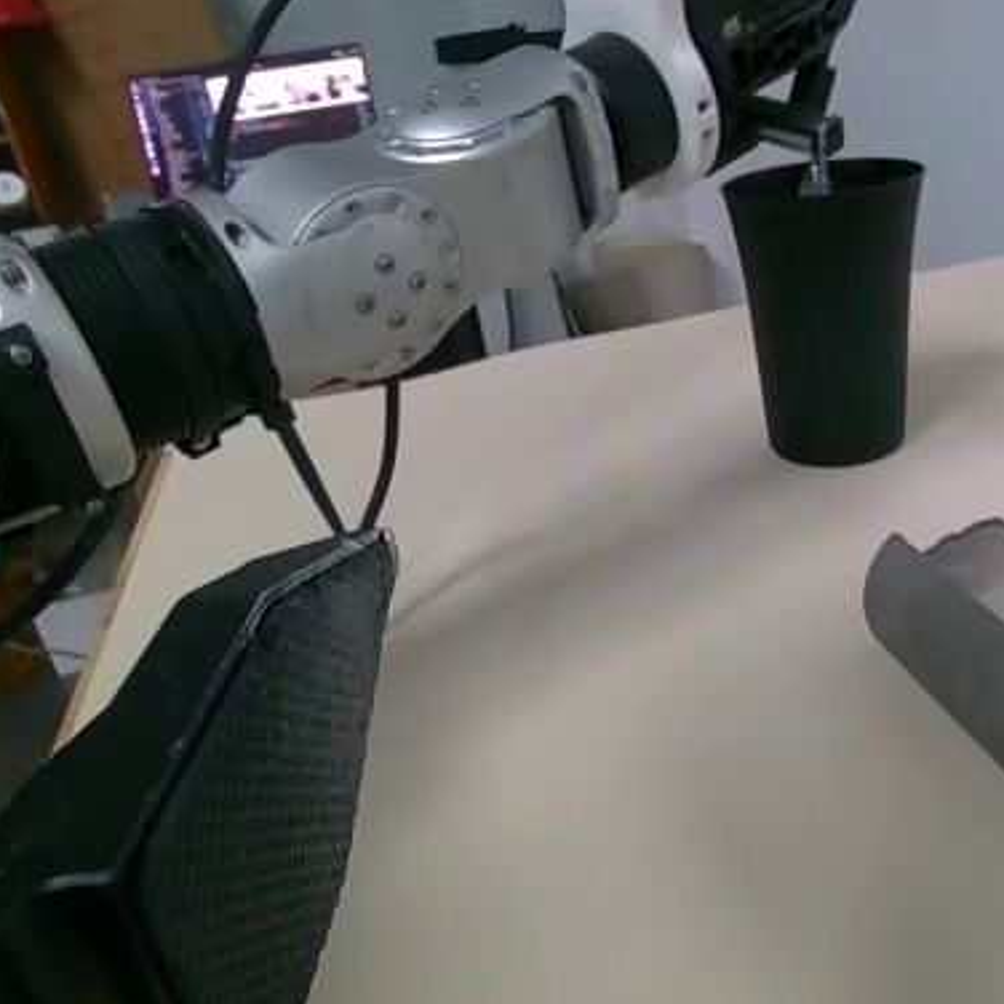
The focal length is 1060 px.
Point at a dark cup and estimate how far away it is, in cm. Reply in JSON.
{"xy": [861, 348], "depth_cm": 42.6}
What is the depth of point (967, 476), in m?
0.423
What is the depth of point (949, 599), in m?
0.288
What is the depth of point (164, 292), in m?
0.248
